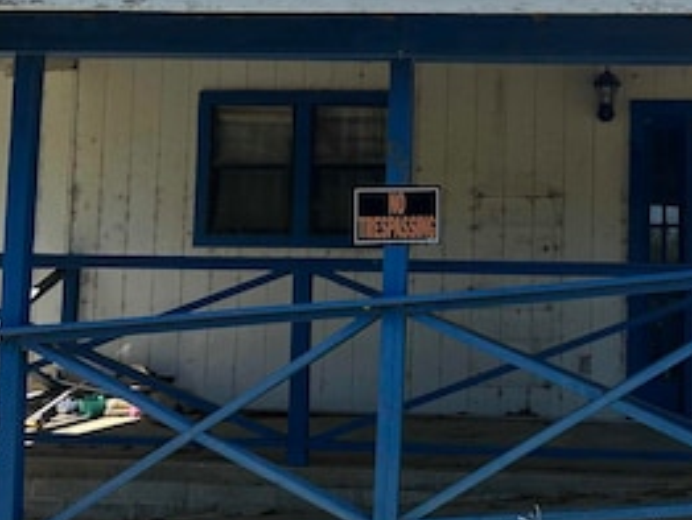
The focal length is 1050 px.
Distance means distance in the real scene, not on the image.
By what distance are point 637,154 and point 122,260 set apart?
127 inches

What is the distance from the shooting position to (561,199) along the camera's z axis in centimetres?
680

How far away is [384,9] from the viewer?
4.01 metres

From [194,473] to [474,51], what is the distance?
2677 millimetres

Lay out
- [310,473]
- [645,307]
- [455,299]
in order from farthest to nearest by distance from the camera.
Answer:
1. [645,307]
2. [310,473]
3. [455,299]

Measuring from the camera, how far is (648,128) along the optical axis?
21.9ft

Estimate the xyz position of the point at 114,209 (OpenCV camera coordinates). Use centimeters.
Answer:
(-154, -36, 754)

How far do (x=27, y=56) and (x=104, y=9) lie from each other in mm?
664

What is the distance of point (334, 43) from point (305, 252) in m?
2.94

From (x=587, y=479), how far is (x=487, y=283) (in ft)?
6.92

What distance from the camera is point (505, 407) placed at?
6.87m

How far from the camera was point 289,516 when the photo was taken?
17.9ft

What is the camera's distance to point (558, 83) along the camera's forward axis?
6759mm

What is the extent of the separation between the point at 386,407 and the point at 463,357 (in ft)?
8.67

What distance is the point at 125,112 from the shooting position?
24.7 feet

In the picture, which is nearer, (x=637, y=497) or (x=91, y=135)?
(x=637, y=497)

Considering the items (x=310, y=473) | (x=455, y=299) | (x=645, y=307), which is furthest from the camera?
(x=645, y=307)

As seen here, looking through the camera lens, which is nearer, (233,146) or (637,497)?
(637,497)

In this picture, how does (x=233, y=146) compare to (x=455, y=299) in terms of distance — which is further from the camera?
(x=233, y=146)

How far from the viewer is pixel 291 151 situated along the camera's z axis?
23.8 ft

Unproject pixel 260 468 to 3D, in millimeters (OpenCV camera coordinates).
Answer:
(-335, 853, 4553)

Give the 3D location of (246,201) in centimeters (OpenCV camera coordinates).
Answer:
(-65, -40, 734)

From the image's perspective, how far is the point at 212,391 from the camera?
290 inches
